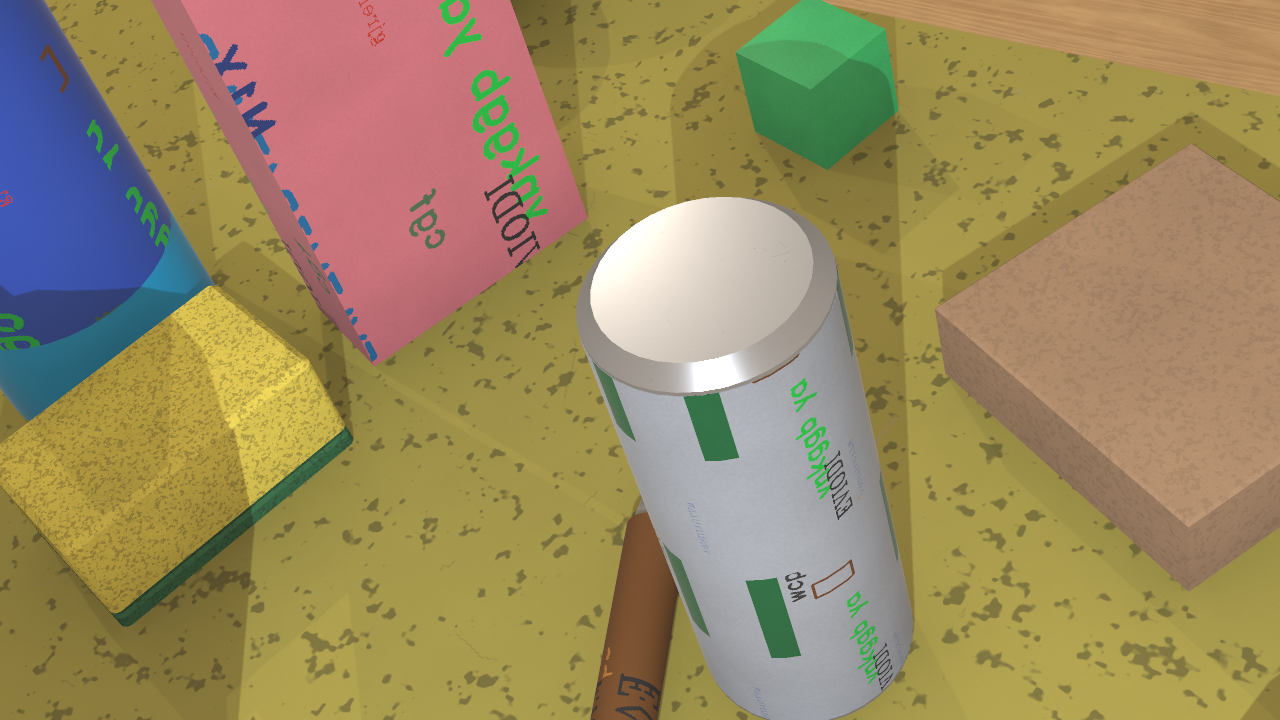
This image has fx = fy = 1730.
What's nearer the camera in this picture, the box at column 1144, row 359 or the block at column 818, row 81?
the box
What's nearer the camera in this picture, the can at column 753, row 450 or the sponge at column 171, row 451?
the can
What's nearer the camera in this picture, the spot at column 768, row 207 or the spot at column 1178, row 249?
the spot at column 768, row 207
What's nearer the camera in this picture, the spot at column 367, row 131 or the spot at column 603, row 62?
the spot at column 367, row 131
